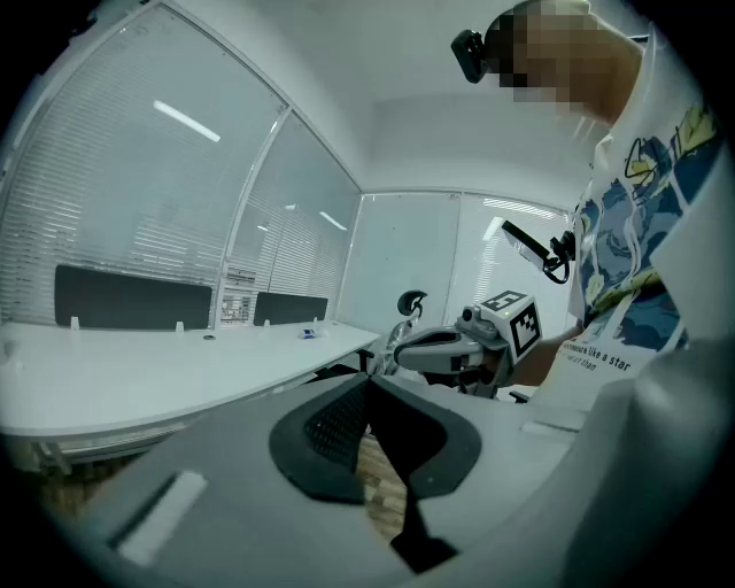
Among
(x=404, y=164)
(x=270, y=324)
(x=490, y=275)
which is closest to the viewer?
(x=270, y=324)

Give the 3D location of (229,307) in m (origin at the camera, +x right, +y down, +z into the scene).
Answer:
(-0.806, 0.100, 0.860)

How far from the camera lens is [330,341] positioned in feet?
3.792

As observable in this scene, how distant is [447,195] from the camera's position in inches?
61.88

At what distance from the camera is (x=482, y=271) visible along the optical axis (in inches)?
54.13

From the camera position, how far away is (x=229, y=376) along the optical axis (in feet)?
1.576

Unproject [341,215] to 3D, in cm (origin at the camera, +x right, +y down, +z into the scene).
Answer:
(-25.5, -78.1, 170.7)

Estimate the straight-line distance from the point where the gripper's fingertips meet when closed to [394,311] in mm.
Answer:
1583

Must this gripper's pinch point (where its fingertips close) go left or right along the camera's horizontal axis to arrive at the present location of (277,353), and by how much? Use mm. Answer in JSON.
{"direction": "left", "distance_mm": 451}

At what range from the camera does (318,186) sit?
133.3cm

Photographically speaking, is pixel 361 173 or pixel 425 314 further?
pixel 361 173

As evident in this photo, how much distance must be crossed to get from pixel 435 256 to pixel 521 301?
59.14 inches

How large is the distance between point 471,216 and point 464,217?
0.070 m

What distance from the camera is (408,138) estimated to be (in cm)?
181.3

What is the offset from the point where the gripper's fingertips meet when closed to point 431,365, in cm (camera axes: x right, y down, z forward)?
(6.9, 3.6, 7.8)

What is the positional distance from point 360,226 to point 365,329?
1144 millimetres

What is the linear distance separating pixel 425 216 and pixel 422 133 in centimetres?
131.0

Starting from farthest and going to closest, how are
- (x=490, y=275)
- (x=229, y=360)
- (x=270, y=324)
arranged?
(x=490, y=275)
(x=270, y=324)
(x=229, y=360)

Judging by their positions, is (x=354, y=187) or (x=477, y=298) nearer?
(x=477, y=298)

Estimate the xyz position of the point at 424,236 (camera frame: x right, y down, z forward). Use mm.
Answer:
(576, -539, 1624)

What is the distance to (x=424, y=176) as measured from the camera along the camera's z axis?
1.686 m

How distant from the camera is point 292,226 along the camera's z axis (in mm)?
1198

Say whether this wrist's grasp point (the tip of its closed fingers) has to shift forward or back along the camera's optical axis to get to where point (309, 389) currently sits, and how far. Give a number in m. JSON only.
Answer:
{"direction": "back", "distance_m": 0.029}

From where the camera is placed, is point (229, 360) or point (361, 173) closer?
point (229, 360)

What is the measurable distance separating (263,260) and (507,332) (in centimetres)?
123.5

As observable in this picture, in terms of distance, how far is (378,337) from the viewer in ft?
5.082

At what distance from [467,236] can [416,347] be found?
1.651 m
